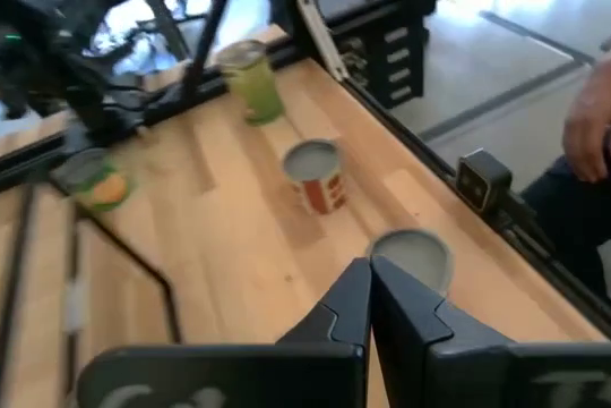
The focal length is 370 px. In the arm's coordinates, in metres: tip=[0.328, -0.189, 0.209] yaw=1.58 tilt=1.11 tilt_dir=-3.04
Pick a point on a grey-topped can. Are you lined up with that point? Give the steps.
Grey-topped can: at (412, 252)
Spot straight below the gripper: below the image
Error right in the image ≈ 0.028 m
Error up in the image ≈ 0.139 m
Image right, in the arm's axes = (cos(yaw), sin(yaw)) = (cos(1.58), sin(1.58)) = (-0.009, 1.000)
Image up, in the arm's axes = (-sin(yaw), cos(yaw)) = (-1.000, -0.009)
Move = error right × image right + error up × image up = 0.028 × (-0.009, 1.000) + 0.139 × (-1.000, -0.009) = (-0.139, 0.027) m
Goal = tip + move = (0.328, -0.189) + (-0.139, 0.027) = (0.189, -0.162) m
Distance to move = √((-0.139)² + 0.027²) = 0.142 m
Lined up (within 0.02 m)? 0.142 ≥ 0.02, so no
